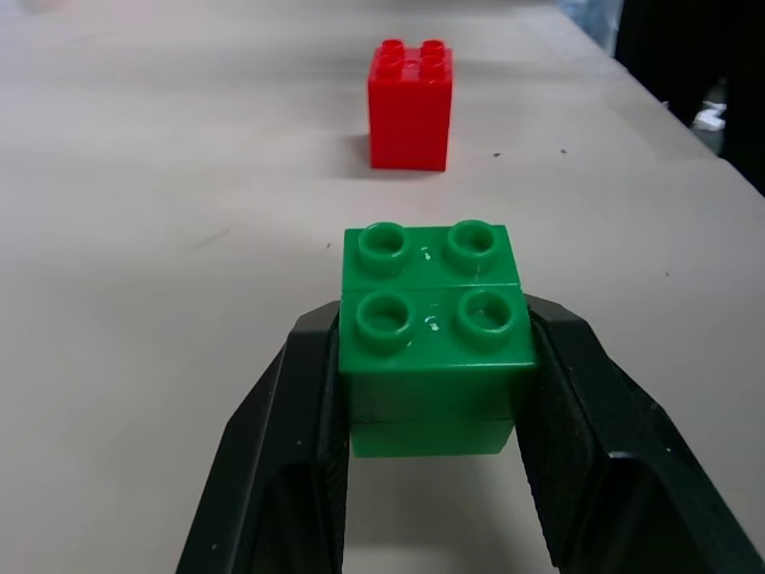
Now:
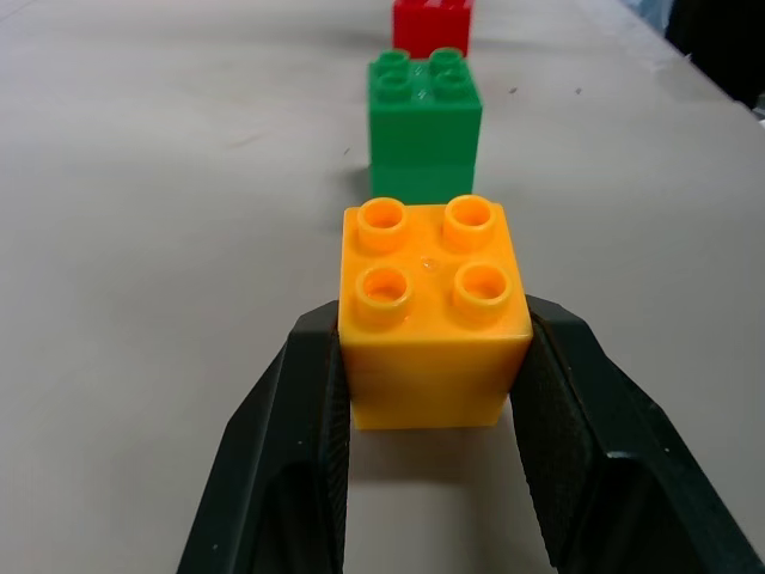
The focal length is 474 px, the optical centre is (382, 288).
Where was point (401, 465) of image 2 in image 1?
moved
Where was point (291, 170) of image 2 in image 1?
[231, 297]
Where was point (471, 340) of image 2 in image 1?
moved
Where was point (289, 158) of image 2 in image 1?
[229, 280]
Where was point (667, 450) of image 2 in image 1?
on the gripper
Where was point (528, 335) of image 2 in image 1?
on the gripper
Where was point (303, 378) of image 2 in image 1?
on the gripper
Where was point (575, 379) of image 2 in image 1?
on the gripper
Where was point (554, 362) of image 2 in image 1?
on the gripper
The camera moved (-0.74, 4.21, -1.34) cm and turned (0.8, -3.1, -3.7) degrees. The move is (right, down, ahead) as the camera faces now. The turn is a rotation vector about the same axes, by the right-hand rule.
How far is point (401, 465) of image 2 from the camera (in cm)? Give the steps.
Match in image 1: it moved, so can't triangulate
Depth by eye: about 8.4 cm
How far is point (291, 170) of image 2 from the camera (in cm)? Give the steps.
Match in image 1: (231, 297)
Lens distortion: small
Without the rotation = (231, 297) rotated by (-0.8, 3.1, 3.7) degrees = (258, 295)
Shift in y = 295 - 170 = 125 px
Pixels from centre = 295 - 288 = 7 px
Depth = (focal length * move down - pixels from centre * move ahead) / shift = (474 * 4.21 - 7 * (-1.34)) / 125 = (1995.54 - (-9.38)) / 125 = 2004.92 / 125 = 16.0 cm
